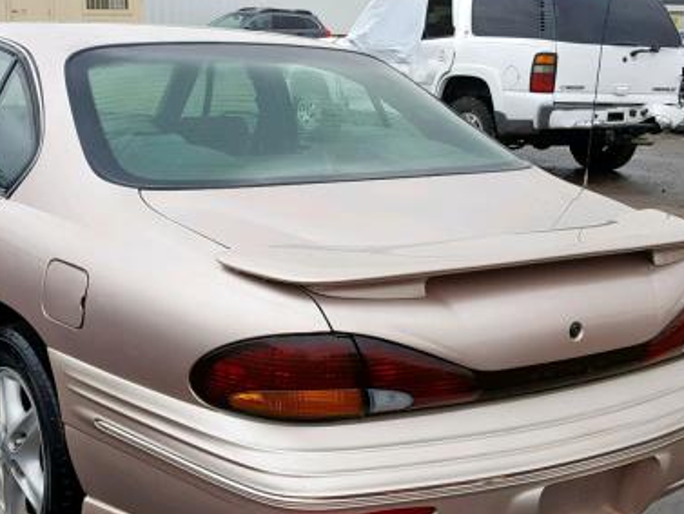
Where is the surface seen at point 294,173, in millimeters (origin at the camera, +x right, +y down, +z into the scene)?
(-135, -239, 3137)

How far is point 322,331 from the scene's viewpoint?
7.51 feet

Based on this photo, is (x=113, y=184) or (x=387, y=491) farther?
(x=113, y=184)

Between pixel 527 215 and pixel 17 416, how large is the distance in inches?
58.5

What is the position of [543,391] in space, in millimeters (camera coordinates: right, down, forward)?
(461, 307, 2578)

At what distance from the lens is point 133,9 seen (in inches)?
1178

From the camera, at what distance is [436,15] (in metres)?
11.0

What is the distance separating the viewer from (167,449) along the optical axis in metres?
2.39

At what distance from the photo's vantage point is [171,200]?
2786mm

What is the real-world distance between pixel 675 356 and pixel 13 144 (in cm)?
194

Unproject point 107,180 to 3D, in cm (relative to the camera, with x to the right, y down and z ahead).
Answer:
(-61, -20, 284)

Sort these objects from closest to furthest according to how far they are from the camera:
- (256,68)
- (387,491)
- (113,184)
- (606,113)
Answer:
(387,491), (113,184), (256,68), (606,113)

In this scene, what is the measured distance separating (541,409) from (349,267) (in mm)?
567

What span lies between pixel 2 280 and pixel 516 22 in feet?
26.6

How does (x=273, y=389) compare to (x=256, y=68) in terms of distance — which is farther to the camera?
(x=256, y=68)

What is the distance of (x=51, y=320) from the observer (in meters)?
2.72

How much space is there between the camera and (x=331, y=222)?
274 centimetres

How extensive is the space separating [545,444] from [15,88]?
1.92 meters

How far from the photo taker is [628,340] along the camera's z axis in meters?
2.71

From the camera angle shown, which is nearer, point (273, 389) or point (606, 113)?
point (273, 389)

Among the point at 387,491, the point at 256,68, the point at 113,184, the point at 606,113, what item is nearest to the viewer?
the point at 387,491

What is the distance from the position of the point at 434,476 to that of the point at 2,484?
1.41 metres

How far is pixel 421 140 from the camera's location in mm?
3603
